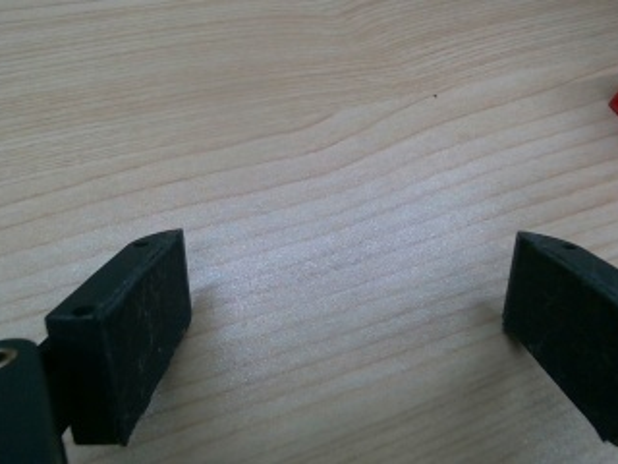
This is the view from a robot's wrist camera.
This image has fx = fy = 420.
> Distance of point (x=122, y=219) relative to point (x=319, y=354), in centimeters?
6.5 centimeters
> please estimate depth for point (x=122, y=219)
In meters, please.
0.116 meters
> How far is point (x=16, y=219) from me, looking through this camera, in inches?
4.5 inches
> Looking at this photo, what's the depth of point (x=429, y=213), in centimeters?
11.7 centimeters
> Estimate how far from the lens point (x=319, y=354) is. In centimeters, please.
9.9 centimeters
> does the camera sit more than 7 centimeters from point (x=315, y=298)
yes
